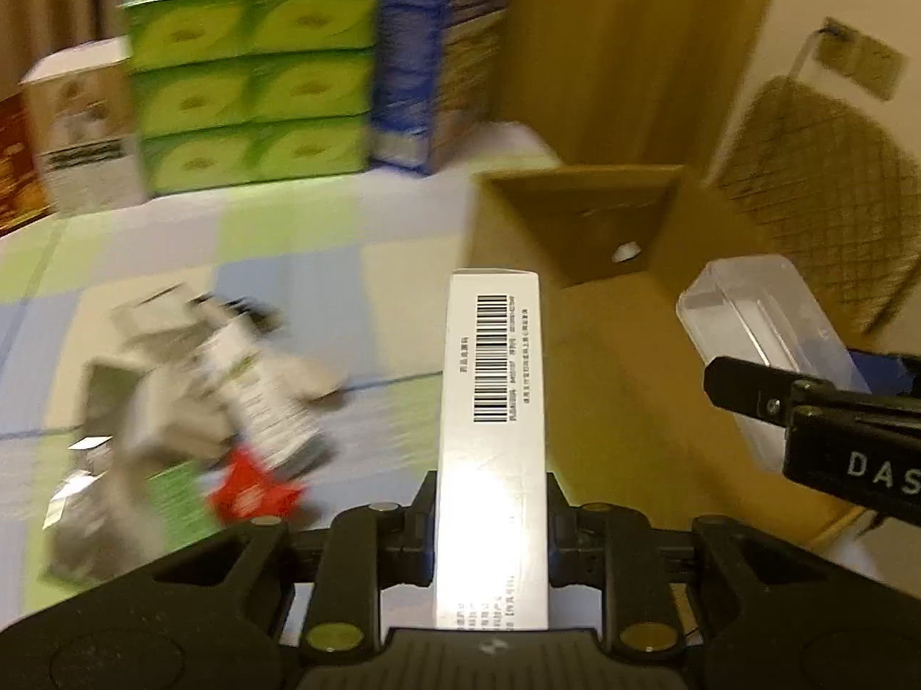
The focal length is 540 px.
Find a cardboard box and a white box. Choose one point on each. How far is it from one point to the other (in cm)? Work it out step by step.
Cardboard box: at (613, 241), depth ≈ 49.5 cm
White box: at (493, 465), depth ≈ 11.3 cm
Difference in the image plane ≈ 17.2 cm
Depth difference = 49.5 - 11.3 = 38.2 cm
Total distance = √(difference in the image plane² + depth difference²) = √(17.2² + 38.2²) = 41.9 cm
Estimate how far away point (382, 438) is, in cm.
37.2
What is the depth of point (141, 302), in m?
0.37
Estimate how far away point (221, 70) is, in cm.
44.8
